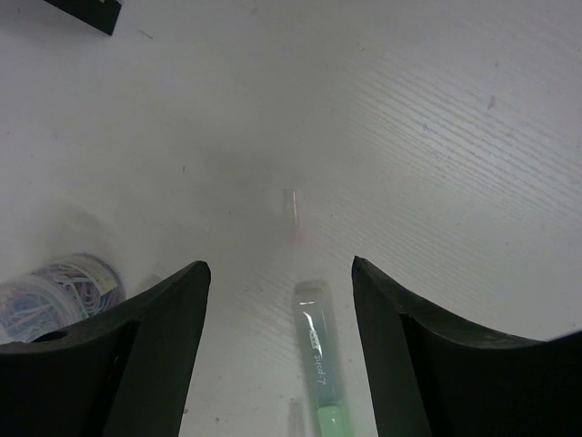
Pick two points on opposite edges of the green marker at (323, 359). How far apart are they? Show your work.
Physical size ~ 2.2 cm
Endpoints: (304, 363), (337, 357)
Apparent size = sqrt((337 - 304)**2 + (363 - 357)**2) = 34 px
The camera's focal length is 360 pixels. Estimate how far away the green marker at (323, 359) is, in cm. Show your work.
Distance = focal length * physical size / apparent size = 360 * 2.2 / 34 = 23.3 cm
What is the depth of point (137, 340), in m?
0.081
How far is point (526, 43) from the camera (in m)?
0.192
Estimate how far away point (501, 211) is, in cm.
20.9
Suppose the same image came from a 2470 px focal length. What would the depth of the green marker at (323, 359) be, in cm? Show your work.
Distance = focal length * physical size / apparent size = 2470 * 2.2 / 34 = 159.8 cm
